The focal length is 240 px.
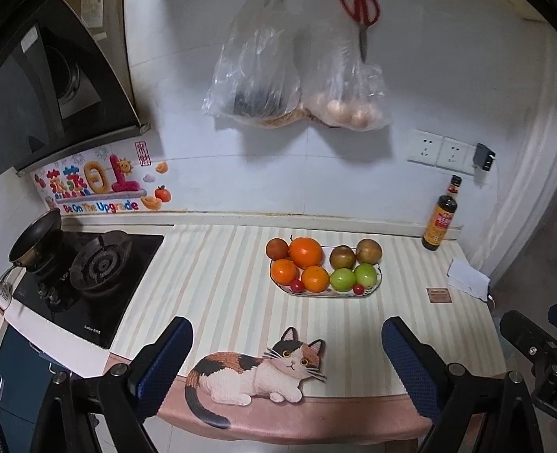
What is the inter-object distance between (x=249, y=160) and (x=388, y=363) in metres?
0.573

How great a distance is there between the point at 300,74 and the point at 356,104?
0.425 feet

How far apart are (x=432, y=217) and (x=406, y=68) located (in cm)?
42.2

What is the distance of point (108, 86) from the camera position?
0.369 m

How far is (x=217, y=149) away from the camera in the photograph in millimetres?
590

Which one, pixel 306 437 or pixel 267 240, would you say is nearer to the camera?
pixel 306 437

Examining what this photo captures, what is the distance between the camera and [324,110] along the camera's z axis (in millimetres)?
413

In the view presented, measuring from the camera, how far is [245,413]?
1.092ft

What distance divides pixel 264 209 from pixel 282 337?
1.225ft

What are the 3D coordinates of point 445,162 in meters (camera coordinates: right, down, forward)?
(0.442, -0.182, 0.517)

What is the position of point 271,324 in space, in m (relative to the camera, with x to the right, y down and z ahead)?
(-0.015, 0.206, 0.482)

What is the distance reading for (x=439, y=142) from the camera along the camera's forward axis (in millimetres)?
486

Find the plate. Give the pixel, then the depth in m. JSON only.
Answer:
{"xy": [369, 291], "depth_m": 0.512}

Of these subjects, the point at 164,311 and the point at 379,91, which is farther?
the point at 164,311

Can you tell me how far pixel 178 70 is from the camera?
44.6 cm

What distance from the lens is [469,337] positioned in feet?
1.317

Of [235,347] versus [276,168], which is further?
[276,168]

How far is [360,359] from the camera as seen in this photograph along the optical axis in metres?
0.407
